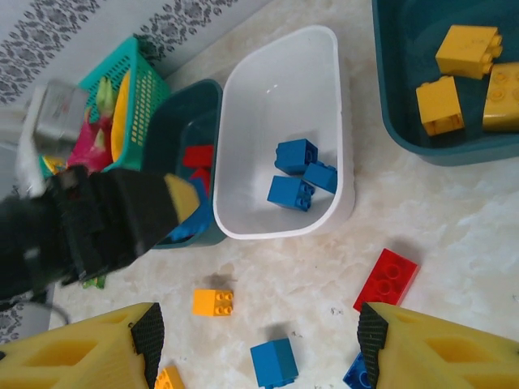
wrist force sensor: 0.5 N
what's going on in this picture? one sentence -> a gripper's yellow fingers hang over a pale tabletop with colourful toy bricks scattered on it and sorted into bins, while another dark gripper-like thing reaches in from the left.
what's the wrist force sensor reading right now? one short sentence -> the wrist force sensor reads 0.5 N.
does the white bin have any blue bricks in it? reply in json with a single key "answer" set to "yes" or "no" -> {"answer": "yes"}
how far from the orange brick at 212,302 are the gripper tips right now
In cm, please. Just the number. -> 31.5
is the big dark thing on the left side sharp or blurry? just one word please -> blurry
